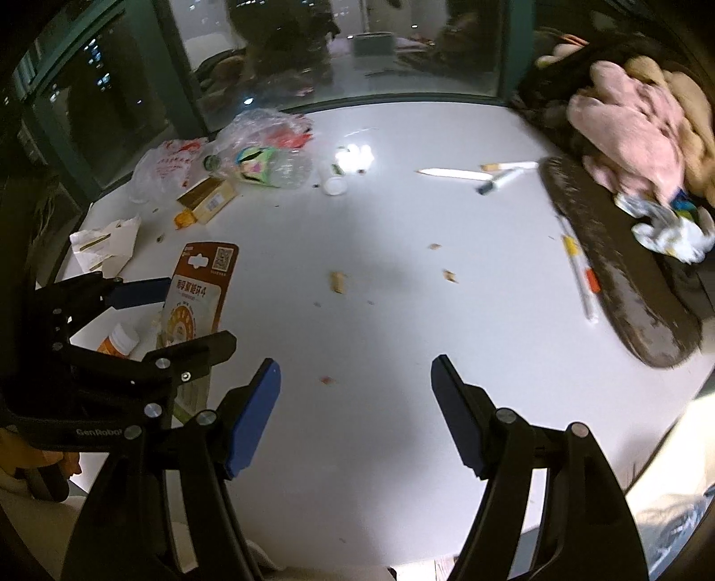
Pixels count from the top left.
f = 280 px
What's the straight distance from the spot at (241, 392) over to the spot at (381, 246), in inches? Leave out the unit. 10.0
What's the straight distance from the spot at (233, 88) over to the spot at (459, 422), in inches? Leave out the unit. 28.8
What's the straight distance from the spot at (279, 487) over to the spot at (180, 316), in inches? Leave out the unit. 6.7
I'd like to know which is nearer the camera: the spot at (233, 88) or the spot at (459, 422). spot at (459, 422)
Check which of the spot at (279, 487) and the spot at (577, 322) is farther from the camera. spot at (577, 322)
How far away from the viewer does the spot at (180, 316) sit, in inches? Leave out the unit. 5.9
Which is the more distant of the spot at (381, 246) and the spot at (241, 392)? spot at (381, 246)
